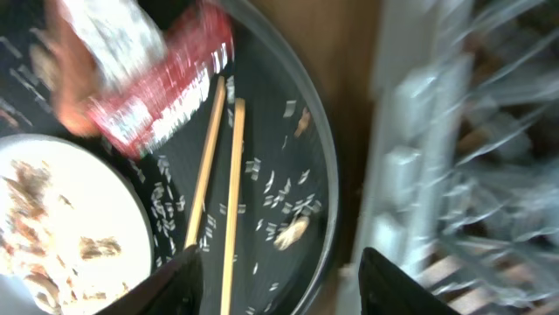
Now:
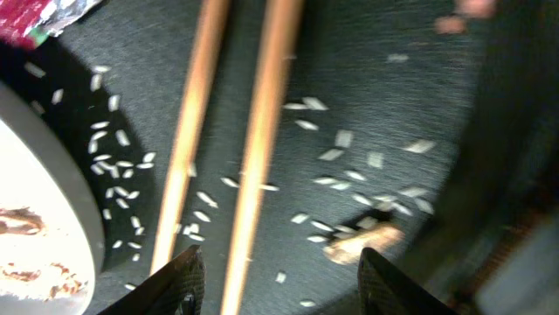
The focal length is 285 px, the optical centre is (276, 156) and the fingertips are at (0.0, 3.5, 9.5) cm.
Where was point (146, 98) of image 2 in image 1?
[183, 175]
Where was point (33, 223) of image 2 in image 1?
[114, 248]
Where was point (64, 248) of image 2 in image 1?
[128, 265]
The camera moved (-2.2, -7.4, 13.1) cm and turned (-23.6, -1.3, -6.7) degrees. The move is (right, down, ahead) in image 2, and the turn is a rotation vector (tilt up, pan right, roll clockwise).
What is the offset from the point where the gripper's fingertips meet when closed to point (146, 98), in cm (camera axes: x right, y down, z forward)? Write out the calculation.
In image 1: (183, 175)
Lens distortion: small
Corrected for the turn = (183, 175) rotated by (23.6, 1.3, 6.7) degrees = (190, 42)
Shift in y = 42 - 98 = -56 px
Pixels from centre = 42 - 156 = -114 px
Depth = (focal length * move down - pixels from centre * move ahead) / shift = (285 * (-7.4) - (-114) * 13.1) / (-56) = (-2109 - (-1493.4)) / (-56) = -615.6 / (-56) = 11.0 cm
Right of the camera = (x - centre x) * depth / focal length = (146 - 276) * 11.0 / 285 = -5.0 cm
Down from the camera = (y - centre y) * depth / focal length = (98 - 156) * 11.0 / 285 = -2.2 cm
Offset = (right, down, depth) - fingertips = (-5.0, -2.2, 11.0) - (0.0, 3.5, 9.5) = (-5.0, -5.7, 1.5) cm
Between the fingers? no
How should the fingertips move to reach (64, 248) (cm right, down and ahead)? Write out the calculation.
In image 1: (128, 265)
Lens distortion: small
Corrected for the turn = (128, 265) rotated by (23.6, 1.3, 6.7) degrees = (140, 126)
Shift in y = 126 - 248 = -122 px
Pixels from centre = 126 - 156 = -30 px
Depth = (focal length * move down - pixels from centre * move ahead) / shift = (285 * (-7.4) - (-30) * 13.1) / (-122) = (-2109 - (-393)) / (-122) = -1716 / (-122) = 14.1 cm
Right of the camera ≈ -10.7 cm
Down from the camera ≈ 4.6 cm
Offset = (right, down, depth) - fingertips = (-10.7, 4.6, 14.1) - (0.0, 3.5, 9.5) = (-10.7, 1.1, 4.6) cm
Between the fingers? no
